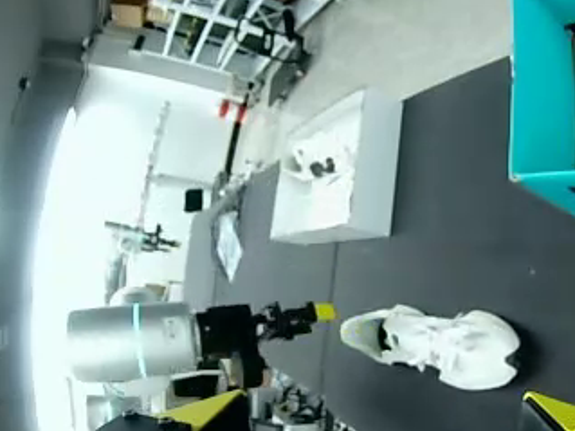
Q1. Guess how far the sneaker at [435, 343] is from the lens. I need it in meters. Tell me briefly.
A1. 0.43 meters from the camera.

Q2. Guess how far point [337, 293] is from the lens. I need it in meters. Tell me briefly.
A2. 0.84 meters from the camera.

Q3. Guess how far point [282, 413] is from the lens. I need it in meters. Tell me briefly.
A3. 2.20 meters from the camera.

